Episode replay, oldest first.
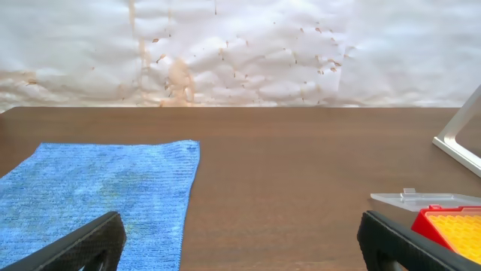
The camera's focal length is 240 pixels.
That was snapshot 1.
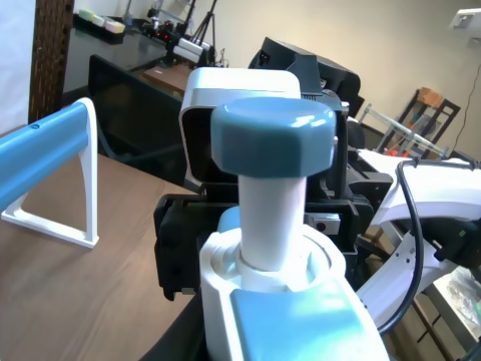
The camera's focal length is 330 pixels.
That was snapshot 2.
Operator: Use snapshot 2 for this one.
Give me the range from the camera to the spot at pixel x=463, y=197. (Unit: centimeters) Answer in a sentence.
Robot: The scene depth at the spot at pixel x=463, y=197 is 34.2 cm.
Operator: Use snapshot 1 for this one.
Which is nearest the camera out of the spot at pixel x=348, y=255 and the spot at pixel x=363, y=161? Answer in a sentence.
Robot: Of the spot at pixel x=348, y=255 and the spot at pixel x=363, y=161, the shallower in depth is the spot at pixel x=348, y=255.
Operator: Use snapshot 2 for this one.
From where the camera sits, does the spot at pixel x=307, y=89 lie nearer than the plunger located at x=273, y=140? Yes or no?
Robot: no
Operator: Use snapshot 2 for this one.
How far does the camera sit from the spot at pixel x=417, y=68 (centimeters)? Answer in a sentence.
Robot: The distance from the camera to the spot at pixel x=417, y=68 is 252.4 cm.
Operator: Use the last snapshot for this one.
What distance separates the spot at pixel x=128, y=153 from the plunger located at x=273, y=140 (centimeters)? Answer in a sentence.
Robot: A straight line from the spot at pixel x=128, y=153 to the plunger located at x=273, y=140 would be 116.1 cm long.
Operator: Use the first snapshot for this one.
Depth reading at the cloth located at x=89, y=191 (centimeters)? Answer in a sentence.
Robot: The cloth located at x=89, y=191 has a depth from the camera of 34.8 cm.
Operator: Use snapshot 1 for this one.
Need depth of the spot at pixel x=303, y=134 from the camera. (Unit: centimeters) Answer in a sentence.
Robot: The estimated depth of the spot at pixel x=303, y=134 from the camera is 50.4 cm.
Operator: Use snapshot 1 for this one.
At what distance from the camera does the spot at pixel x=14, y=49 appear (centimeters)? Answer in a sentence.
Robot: Along the camera's viewing axis, the spot at pixel x=14, y=49 is 55.9 cm out.
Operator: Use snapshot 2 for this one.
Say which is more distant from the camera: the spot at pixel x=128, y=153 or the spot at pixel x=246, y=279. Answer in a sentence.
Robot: Of the spot at pixel x=128, y=153 and the spot at pixel x=246, y=279, the one sitting further away is the spot at pixel x=128, y=153.
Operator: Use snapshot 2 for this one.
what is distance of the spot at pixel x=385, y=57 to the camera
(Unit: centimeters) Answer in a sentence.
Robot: The spot at pixel x=385, y=57 has a depth from the camera of 256.0 cm.
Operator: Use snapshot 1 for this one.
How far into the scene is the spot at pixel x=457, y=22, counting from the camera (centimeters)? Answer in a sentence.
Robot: Along the camera's viewing axis, the spot at pixel x=457, y=22 is 54.7 cm out.
